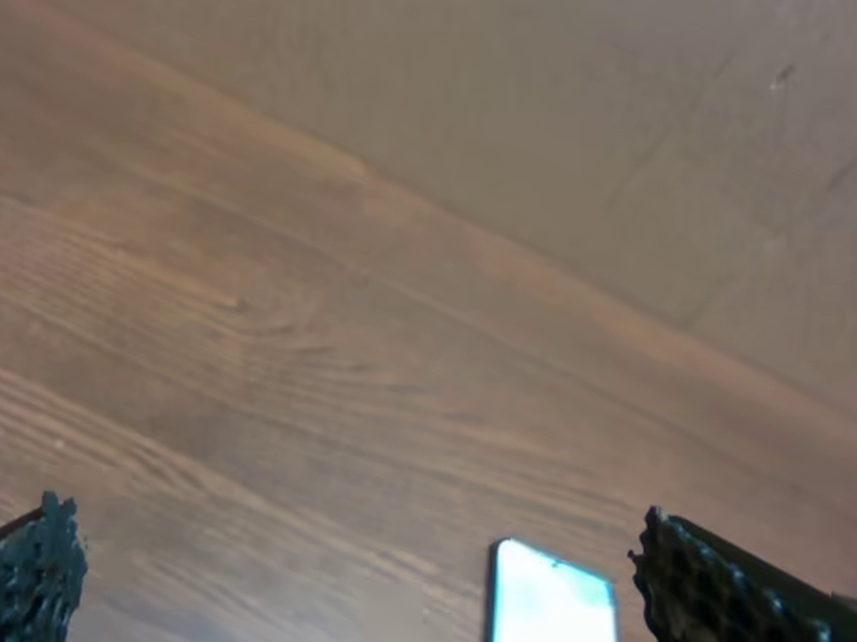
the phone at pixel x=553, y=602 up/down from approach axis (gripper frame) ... 20.7 centimeters down
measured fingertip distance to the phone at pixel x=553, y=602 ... 27.9 centimeters
